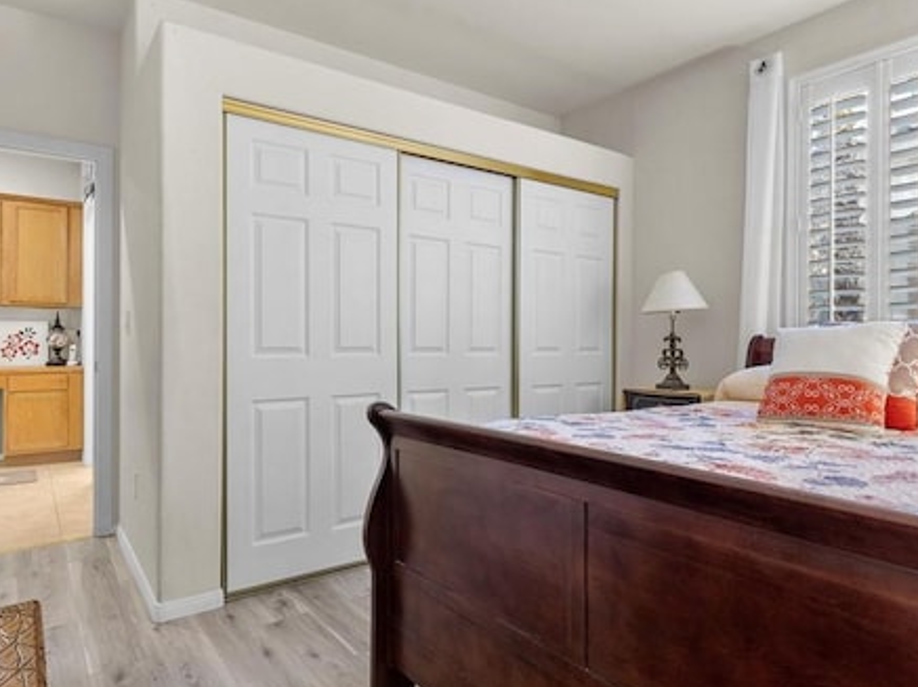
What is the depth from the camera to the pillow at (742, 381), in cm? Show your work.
Edges: (714, 398), (770, 368)
Physical size across the line of sight ≈ 29.9 cm
Apparent size = √((770 − 714)² + (398 − 368)²) = 64 px
Focal length ≈ 640 px
Depth = focal length × physical size / apparent size = 640 × 29.9 / 64 = 299.0 cm
